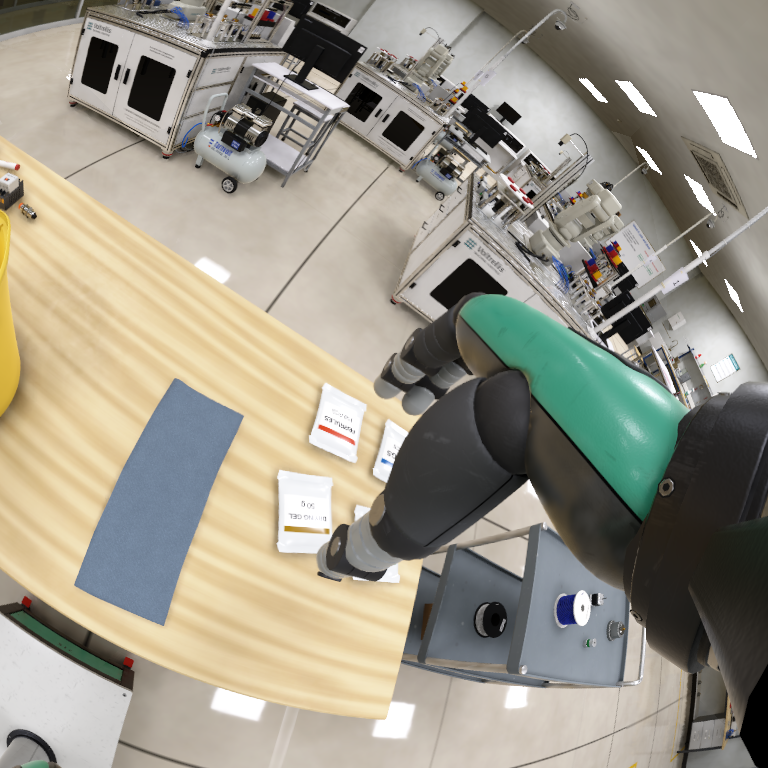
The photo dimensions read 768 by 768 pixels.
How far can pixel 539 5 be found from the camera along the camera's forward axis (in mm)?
2559

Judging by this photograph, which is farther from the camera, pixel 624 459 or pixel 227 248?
pixel 227 248

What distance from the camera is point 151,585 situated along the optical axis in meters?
0.413

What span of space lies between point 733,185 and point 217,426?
15.729ft

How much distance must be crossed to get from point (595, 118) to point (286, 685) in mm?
9847

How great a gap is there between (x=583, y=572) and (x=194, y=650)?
1.159 metres

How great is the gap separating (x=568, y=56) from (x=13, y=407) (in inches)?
288.96

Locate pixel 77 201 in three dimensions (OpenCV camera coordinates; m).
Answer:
(-0.735, -0.438, 0.579)

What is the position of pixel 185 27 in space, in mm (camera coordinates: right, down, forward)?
(-1293, -2323, 1298)

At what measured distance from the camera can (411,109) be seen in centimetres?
326.2

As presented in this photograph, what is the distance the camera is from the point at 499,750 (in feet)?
4.149

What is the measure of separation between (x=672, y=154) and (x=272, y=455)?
630.5 cm

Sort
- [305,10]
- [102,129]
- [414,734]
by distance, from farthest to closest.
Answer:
[305,10]
[102,129]
[414,734]

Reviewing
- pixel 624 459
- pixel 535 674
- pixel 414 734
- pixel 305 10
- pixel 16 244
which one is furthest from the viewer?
pixel 305 10

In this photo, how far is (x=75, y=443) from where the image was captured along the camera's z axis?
17.03 inches

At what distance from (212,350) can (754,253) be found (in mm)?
5708

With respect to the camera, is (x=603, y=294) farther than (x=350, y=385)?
Yes

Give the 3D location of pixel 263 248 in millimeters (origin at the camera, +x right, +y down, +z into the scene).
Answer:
(-726, -816, 2018)

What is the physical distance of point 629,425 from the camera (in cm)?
6.4

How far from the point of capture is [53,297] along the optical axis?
0.485 m

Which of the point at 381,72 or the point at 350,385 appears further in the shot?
the point at 381,72

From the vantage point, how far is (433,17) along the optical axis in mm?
4879

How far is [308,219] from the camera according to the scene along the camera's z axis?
2405mm
